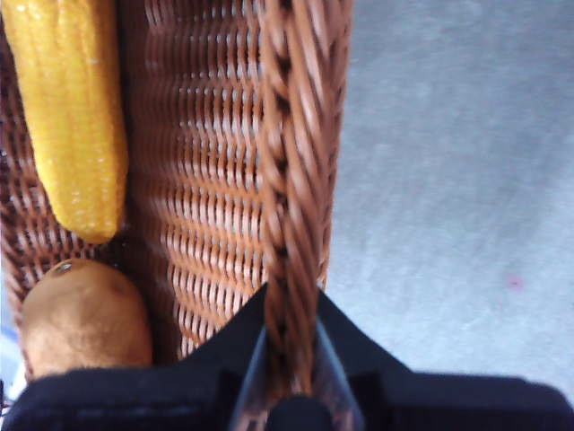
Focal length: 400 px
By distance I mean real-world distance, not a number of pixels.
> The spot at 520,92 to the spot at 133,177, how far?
~24.0 cm
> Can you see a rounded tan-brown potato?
Yes
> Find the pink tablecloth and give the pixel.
No pink tablecloth visible
